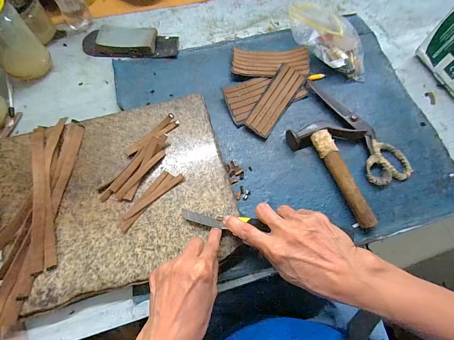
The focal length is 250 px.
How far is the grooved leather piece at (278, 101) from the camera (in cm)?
43.6
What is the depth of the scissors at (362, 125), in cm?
42.2
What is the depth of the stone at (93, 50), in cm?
48.1
